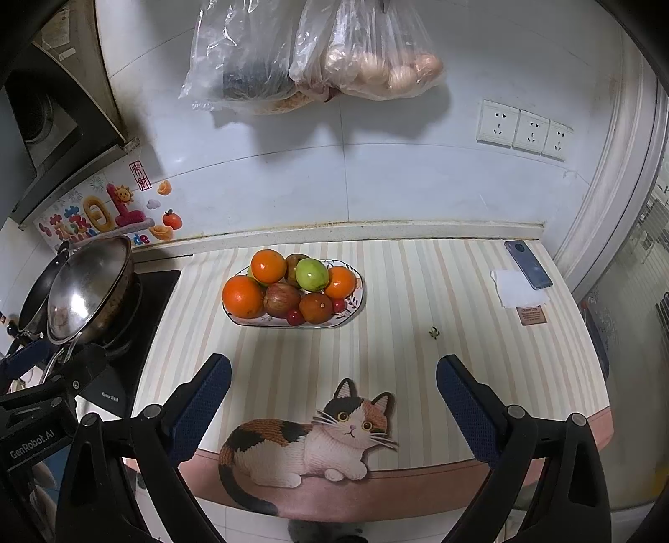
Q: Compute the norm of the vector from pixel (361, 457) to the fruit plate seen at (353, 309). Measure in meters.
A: 0.244 m
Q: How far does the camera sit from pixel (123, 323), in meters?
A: 0.420 m
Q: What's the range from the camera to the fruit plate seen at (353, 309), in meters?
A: 0.443 m
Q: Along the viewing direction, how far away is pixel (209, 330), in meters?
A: 0.473 m
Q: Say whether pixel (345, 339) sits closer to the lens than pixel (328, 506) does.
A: No
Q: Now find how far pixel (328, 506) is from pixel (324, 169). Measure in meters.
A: 0.571 m
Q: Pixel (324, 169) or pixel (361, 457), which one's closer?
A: Pixel (361, 457)
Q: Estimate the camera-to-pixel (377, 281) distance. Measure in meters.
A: 0.510 m
